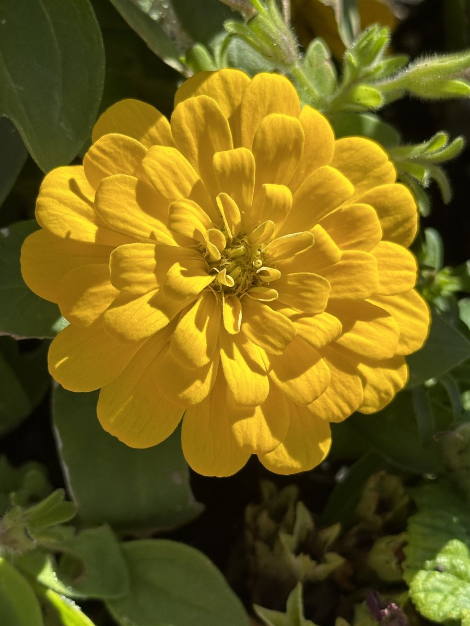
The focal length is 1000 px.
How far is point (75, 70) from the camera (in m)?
0.208
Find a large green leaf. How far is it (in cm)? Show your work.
Location: (120, 471)
Opposite edges: (53, 413), (184, 522)
Size in the image = sqrt((184 - 53)^2 + (522 - 413)^2) = 170 px
Actual size ≈ 4.0 cm
Distance = focal length * actual size / size in the image = 1000 * 4.0 / 170 = 23.5 cm
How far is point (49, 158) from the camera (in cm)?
20.1
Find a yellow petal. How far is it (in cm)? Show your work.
Location: (139, 401)
Opposite edges: (131, 446), (151, 337)
Size in the image = sqrt((151 - 131)^2 + (446 - 337)^2) = 111 px
Actual size ≈ 2.1 cm
Distance = focal length * actual size / size in the image = 1000 * 2.1 / 111 = 18.9 cm
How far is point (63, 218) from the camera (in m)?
0.180
